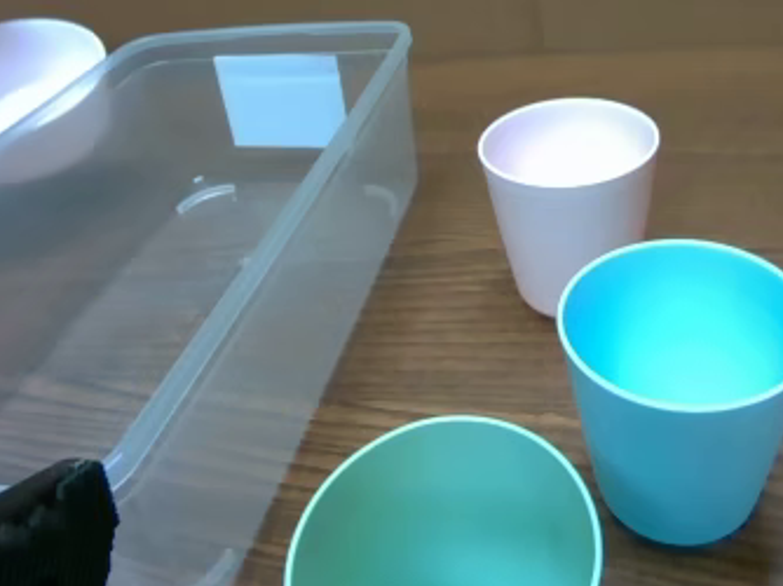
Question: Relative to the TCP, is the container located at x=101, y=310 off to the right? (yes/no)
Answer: No.

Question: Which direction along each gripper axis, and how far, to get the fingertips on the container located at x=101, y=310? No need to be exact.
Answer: Left: 20 cm, down: 14 cm and forward: 28 cm.

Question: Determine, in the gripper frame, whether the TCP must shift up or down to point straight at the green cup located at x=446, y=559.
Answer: Down.

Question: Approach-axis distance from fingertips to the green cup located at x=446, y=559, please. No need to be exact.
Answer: 10 cm.

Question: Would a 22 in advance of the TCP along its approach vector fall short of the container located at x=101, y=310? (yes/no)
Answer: No.

